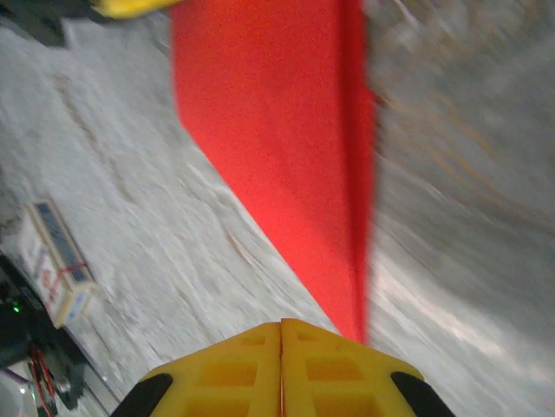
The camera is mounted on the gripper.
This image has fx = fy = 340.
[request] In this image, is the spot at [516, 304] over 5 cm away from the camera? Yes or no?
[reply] yes
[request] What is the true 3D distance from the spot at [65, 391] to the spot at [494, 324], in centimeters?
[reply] 36.9 cm
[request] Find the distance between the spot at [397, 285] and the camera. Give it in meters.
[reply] 0.117 m
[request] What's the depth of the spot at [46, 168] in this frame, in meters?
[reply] 0.278 m
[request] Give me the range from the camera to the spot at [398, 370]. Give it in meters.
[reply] 0.064 m
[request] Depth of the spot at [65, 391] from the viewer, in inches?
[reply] 12.5 in
